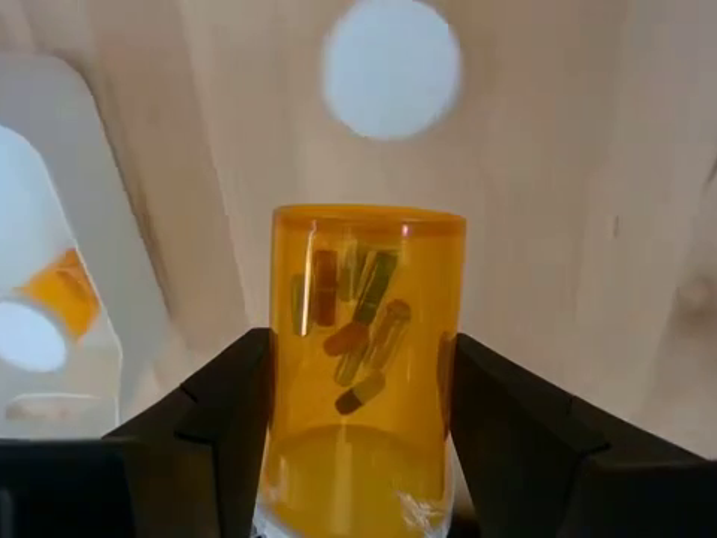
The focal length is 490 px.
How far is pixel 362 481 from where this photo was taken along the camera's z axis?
9.0 centimetres

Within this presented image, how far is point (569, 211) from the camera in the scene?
0.242 metres

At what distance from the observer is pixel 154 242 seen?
0.272 m

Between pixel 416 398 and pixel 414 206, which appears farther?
pixel 414 206

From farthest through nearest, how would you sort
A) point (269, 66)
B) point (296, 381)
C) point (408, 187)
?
point (408, 187), point (269, 66), point (296, 381)

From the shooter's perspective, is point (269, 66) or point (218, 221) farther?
point (218, 221)

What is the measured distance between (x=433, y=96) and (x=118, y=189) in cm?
18.1

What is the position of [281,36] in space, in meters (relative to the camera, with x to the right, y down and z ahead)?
(-0.035, -0.105, 0.216)

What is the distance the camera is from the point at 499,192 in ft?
0.789

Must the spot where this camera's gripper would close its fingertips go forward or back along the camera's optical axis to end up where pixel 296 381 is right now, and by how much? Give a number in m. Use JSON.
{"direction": "back", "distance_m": 0.020}

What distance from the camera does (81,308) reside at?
237mm

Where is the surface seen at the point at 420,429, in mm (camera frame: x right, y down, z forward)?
(12, 31, 93)

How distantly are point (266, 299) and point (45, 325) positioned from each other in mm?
115

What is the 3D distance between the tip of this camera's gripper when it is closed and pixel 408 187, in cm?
14.9

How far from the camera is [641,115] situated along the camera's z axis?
0.219m

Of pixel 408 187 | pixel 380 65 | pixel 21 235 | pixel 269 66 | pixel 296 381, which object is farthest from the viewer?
pixel 21 235

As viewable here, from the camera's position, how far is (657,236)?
0.801 feet

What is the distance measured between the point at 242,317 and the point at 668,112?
9.33 inches

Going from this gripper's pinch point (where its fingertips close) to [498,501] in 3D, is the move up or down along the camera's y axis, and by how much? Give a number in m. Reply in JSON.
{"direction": "down", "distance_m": 0.019}

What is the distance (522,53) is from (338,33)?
9.6cm

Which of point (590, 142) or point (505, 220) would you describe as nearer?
point (590, 142)

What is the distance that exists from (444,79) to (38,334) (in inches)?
8.25

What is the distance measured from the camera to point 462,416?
9.5 cm

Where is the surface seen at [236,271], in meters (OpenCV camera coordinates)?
(-0.071, 0.001, 0.275)

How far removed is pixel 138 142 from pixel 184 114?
0.104 ft

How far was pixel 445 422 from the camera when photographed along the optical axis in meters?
0.098

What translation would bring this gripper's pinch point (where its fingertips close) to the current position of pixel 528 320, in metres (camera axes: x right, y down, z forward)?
(0.091, 0.008, 0.163)
